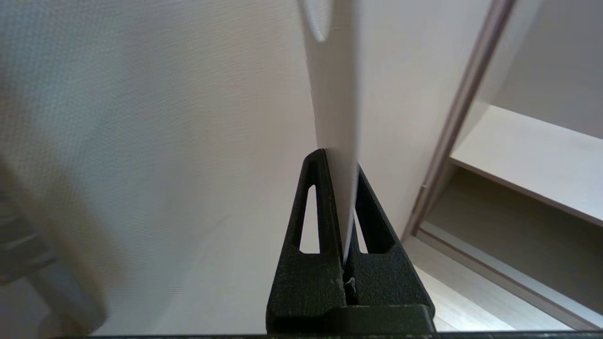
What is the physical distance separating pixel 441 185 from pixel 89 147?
1.038 m

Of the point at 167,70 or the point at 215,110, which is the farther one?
the point at 215,110

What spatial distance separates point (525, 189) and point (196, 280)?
2.868 ft

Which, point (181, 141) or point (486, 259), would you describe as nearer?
point (181, 141)

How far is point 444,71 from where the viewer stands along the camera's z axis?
1.800 feet

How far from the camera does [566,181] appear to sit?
2.682 feet

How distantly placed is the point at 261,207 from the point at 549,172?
3.066ft

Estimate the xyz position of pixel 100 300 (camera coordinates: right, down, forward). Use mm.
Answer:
(-105, 66, 160)

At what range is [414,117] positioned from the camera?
52.8 cm

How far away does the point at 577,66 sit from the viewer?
0.903 meters

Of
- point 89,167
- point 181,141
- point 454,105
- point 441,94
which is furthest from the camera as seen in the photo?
point 454,105

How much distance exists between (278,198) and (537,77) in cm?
110.8

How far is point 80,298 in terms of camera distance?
14.9 centimetres

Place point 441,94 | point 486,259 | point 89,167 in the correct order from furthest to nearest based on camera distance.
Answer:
point 486,259, point 441,94, point 89,167

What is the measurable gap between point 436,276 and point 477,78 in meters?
0.621

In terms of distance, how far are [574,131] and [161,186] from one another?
1267mm

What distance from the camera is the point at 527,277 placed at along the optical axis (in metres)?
0.936

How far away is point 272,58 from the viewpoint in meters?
0.181

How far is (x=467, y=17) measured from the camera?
0.505m

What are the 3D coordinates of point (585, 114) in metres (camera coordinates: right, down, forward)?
(0.890, -0.186, 0.942)

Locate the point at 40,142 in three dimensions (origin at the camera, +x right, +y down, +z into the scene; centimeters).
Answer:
(-9.1, -1.1, 10.7)

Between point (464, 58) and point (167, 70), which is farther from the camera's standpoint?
point (464, 58)

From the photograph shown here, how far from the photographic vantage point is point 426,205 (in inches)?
38.30
